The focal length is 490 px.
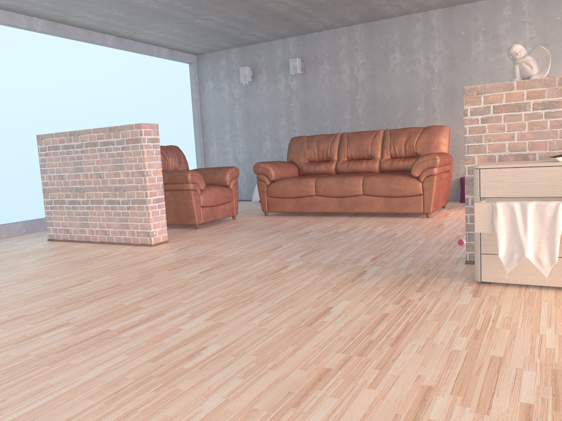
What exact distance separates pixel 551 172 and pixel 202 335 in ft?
5.77

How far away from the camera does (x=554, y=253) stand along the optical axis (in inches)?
83.6

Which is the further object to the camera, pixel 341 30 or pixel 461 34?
pixel 341 30

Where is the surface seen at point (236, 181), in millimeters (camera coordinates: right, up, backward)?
(-524, 344, -5704)

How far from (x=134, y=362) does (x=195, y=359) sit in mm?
223

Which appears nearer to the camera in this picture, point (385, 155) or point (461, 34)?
point (385, 155)

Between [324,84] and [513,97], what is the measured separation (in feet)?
15.2

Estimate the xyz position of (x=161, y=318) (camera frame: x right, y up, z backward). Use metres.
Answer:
(-0.55, -0.50, -2.25)

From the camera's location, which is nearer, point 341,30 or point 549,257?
point 549,257

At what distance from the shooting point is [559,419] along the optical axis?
1.26 m

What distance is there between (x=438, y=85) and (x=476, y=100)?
12.5 ft

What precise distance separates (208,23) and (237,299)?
15.9ft

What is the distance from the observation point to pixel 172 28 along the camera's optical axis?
6451 mm

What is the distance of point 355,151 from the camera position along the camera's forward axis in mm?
5943

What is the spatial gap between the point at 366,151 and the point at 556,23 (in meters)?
2.62

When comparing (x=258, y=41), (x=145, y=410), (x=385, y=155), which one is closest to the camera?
(x=145, y=410)

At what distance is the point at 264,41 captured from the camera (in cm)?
750

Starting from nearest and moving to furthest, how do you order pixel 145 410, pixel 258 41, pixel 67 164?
pixel 145 410
pixel 67 164
pixel 258 41

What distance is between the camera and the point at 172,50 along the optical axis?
302 inches

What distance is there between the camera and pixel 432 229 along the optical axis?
4235mm

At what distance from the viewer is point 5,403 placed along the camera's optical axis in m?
1.52

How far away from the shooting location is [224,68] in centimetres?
794

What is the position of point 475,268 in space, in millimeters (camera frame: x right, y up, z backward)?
(1005, -302, -2515)
